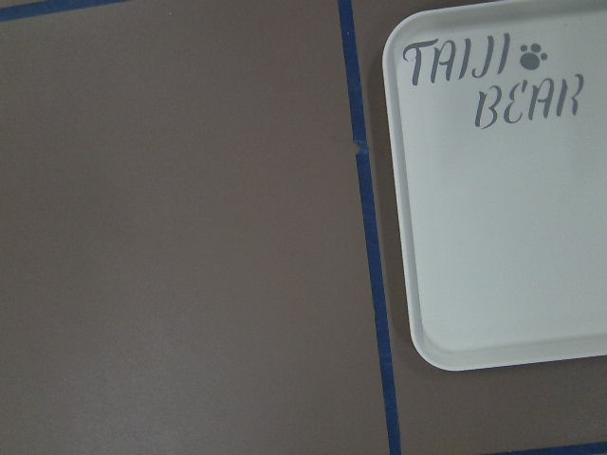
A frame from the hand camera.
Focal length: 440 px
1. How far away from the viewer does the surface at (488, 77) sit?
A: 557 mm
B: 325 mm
B
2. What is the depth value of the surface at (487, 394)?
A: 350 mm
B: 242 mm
A
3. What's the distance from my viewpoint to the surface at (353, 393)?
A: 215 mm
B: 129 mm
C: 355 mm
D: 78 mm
C
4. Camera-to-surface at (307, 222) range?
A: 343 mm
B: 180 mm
A
